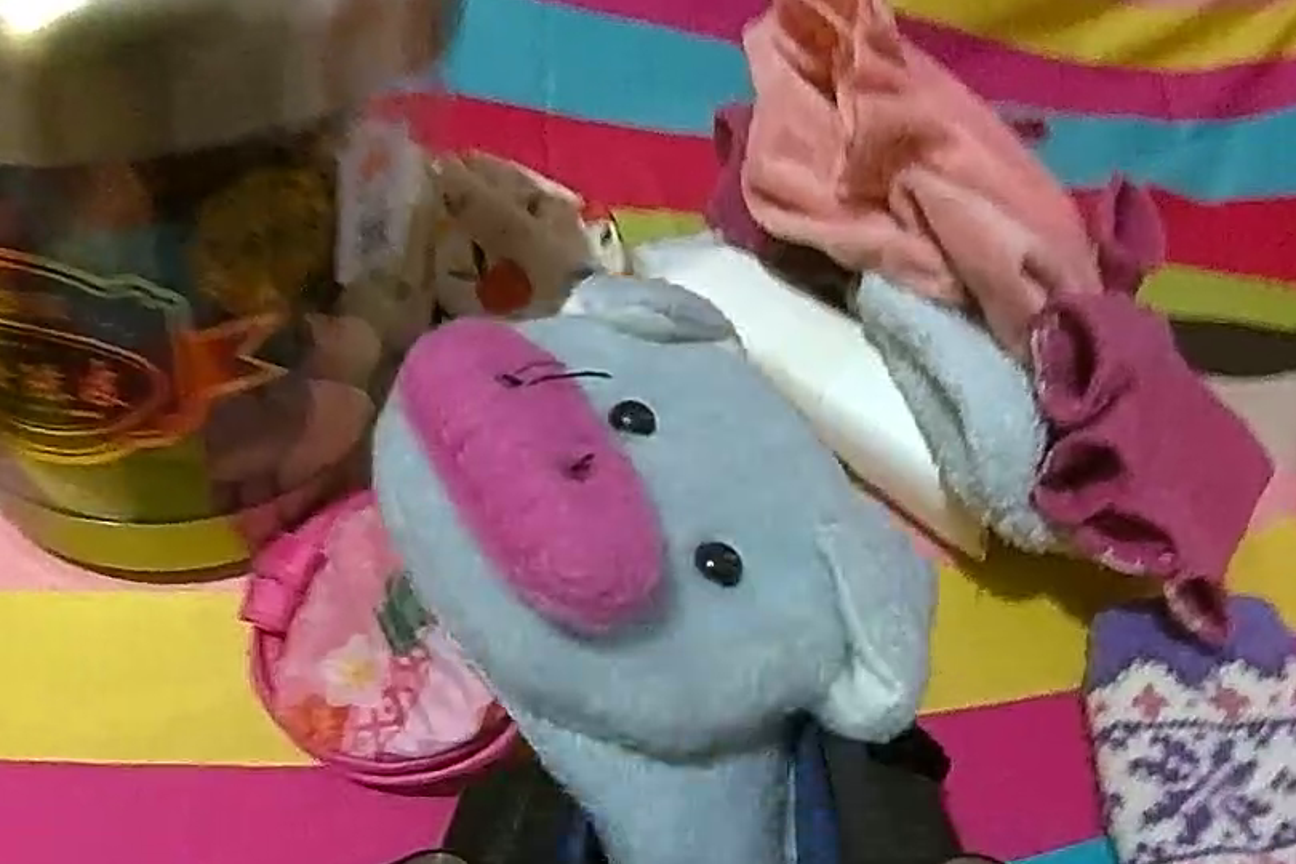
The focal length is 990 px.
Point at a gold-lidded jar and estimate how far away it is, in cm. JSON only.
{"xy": [154, 44], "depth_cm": 12.9}
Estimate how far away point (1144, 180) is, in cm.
51.4
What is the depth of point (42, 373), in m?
0.159
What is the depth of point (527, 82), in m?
0.402
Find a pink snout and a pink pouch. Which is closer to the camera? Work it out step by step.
Pink snout: pixel (536, 476), depth ≈ 8.9 cm
Pink pouch: pixel (351, 664), depth ≈ 18.5 cm
Depths: 8.9 < 18.5
Closer: pink snout
